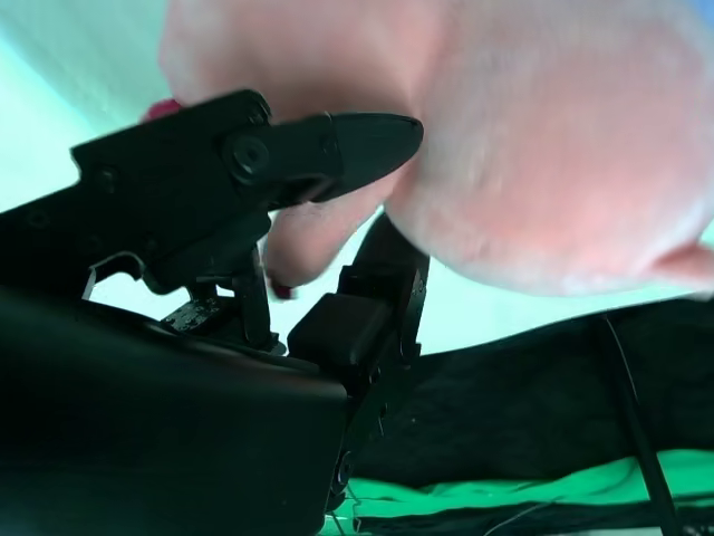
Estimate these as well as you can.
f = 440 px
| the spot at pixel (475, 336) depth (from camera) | 41.6 cm |
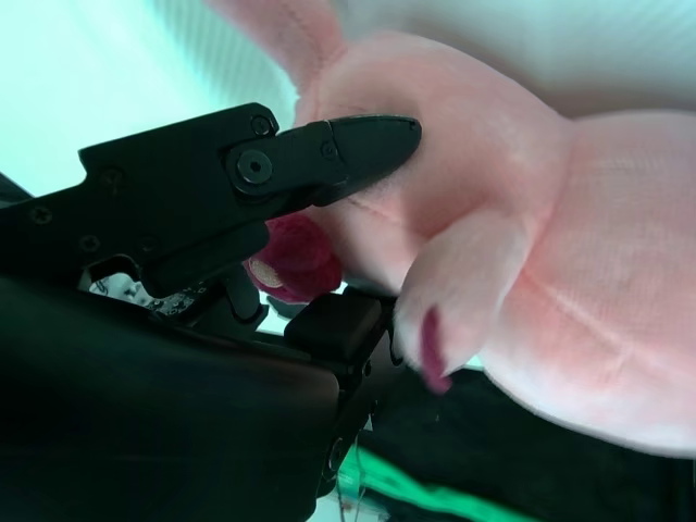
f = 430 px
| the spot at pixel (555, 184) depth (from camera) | 11.4 cm |
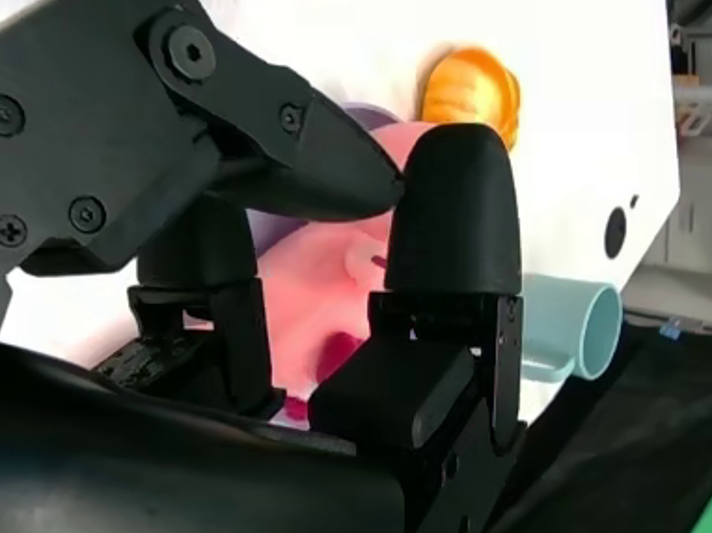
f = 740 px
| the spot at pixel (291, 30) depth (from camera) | 41.1 cm |
